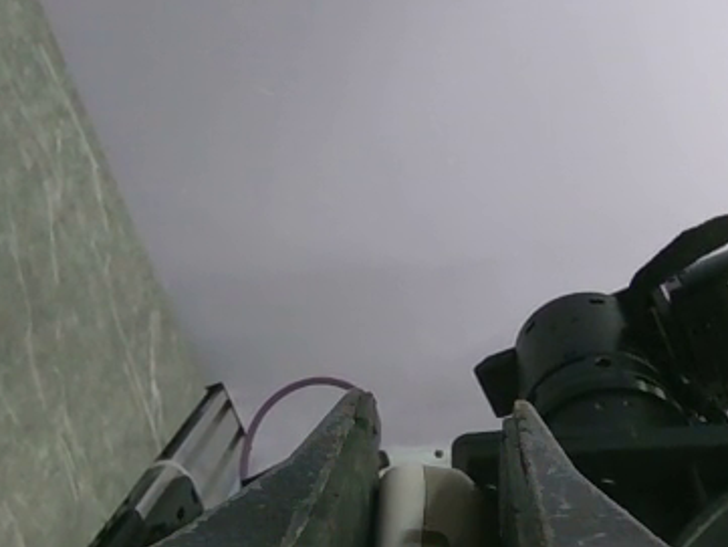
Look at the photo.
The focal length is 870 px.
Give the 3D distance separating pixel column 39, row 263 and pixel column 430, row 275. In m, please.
around 0.347 metres
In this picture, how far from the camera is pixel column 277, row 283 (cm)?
around 81.0 centimetres
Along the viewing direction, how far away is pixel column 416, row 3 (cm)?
around 76.6 centimetres
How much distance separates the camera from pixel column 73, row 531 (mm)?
around 494 millimetres
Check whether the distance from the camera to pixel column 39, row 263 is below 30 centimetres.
no
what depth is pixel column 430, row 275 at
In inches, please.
around 31.6 inches
